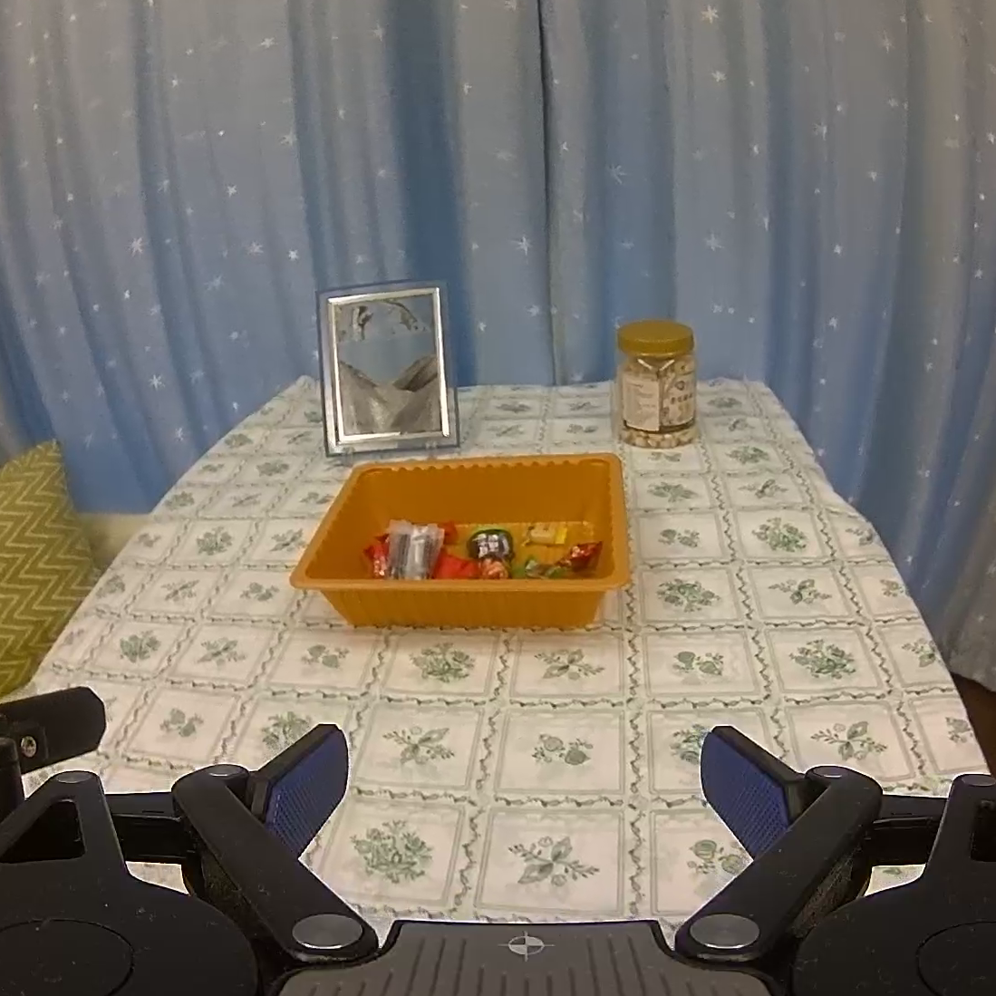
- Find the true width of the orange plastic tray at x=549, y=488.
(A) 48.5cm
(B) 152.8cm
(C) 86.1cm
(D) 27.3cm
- D
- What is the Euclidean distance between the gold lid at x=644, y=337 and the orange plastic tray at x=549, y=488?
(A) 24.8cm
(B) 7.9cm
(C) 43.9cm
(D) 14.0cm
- A
